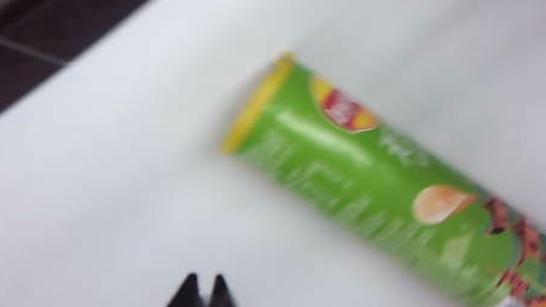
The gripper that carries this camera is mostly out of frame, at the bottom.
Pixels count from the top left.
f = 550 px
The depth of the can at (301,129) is 0.271 m.
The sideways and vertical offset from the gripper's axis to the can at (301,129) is 0.030 m to the right and 0.075 m down.
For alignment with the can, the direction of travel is right.
